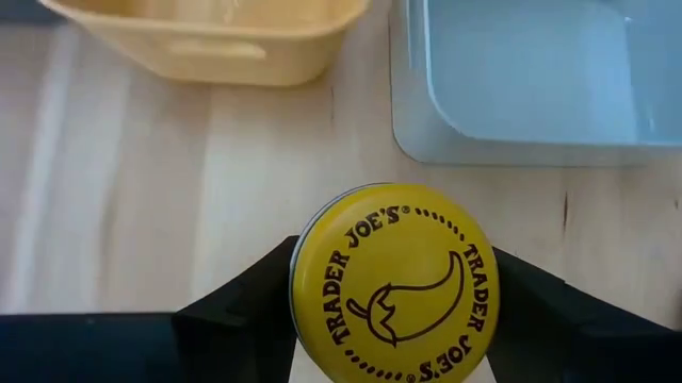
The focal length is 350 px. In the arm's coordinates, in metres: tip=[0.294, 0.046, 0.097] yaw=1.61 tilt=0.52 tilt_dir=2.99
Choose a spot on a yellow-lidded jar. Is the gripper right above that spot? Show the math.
Yellow-lidded jar: at (394, 282)
Where the gripper would land: (376, 255)
Offset right in the picture ≈ -0.003 m
Offset up in the picture ≈ -0.005 m
Picture right, in the arm's axes = (cos(yaw), sin(yaw)) = (cos(1.61), sin(1.61)) = (-0.039, 0.999)
Picture up, in the arm's axes = (-sin(yaw), cos(yaw)) = (-0.999, -0.039)
Move = offset right × picture right + offset up × picture up = -0.003 × (-0.039, 0.999) + (-0.005) × (-0.999, -0.039) = (0.005, -0.003) m
Target = tip + move = (0.294, 0.046) + (0.005, -0.003) = (0.299, 0.043) m
Length of the move = √(0.005² + (-0.003)²) = 0.006 m
Lined up (within 0.02 m)? 0.006 < 0.02, so yes
